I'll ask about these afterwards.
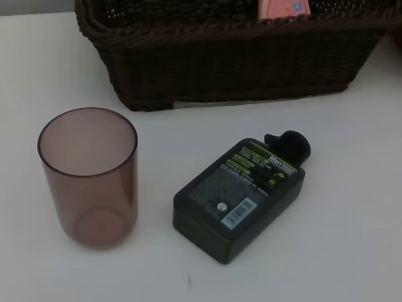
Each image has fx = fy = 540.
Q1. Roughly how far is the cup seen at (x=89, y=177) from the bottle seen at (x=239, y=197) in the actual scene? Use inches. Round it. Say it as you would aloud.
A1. Five inches

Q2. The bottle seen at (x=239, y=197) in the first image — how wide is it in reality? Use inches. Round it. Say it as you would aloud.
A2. Three inches

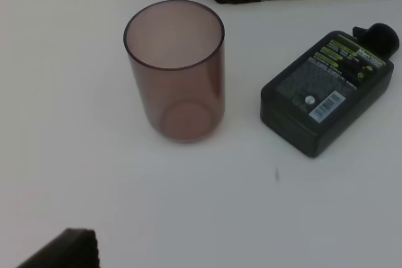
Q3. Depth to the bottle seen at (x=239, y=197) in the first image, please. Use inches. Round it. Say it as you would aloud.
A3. Seventeen inches

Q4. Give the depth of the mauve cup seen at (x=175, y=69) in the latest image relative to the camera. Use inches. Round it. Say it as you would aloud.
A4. Fourteen inches

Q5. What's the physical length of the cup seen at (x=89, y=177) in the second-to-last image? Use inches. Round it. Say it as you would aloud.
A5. Four inches

